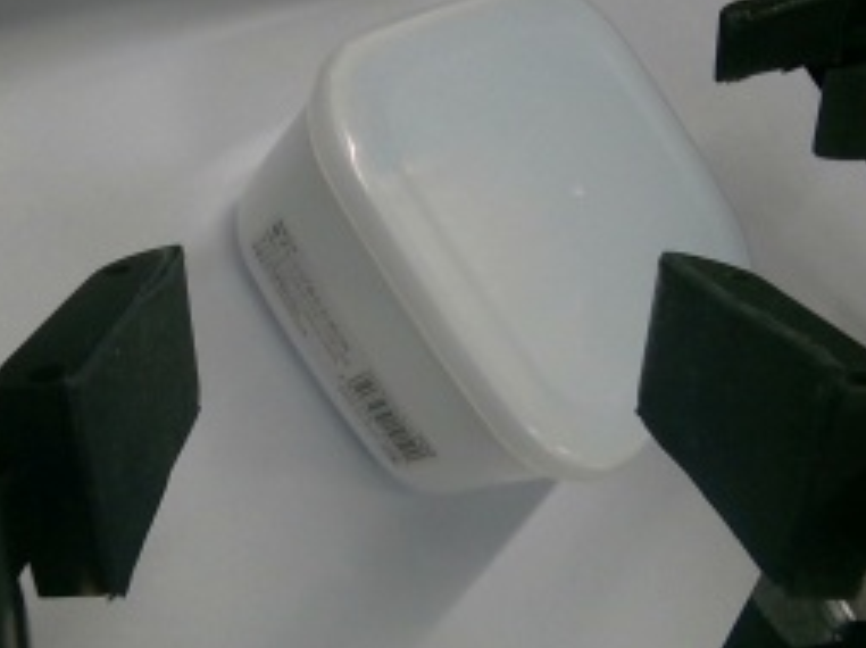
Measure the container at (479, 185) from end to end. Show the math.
Physical size ≈ 10.8 cm
Endpoints: (359, 40), (629, 454)
Size in the image = √((629 - 359)² + (454 - 40)²) = 494 px
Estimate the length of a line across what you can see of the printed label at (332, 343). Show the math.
Physical size ≈ 6.6 cm
Endpoints: (263, 237), (411, 462)
Size in the image = √((411 - 263)² + (462 - 237)²) = 269 px
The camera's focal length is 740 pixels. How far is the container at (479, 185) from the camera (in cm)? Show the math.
Distance = focal length · physical size / size in the image = 740 · 10.8 / 494 = 16.2 cm
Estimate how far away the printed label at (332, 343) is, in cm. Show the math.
Distance = focal length · physical size / size in the image = 740 · 6.6 / 269 = 18.2 cm
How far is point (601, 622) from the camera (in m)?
0.227
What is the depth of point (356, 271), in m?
0.161
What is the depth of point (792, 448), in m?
0.076
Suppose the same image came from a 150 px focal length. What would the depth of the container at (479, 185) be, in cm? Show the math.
Distance = focal length · physical size / size in the image = 150 · 10.8 / 494 = 3.3 cm
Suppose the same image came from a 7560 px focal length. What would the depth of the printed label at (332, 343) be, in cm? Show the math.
Distance = focal length · physical size / size in the image = 7560 · 6.6 / 269 = 185.5 cm
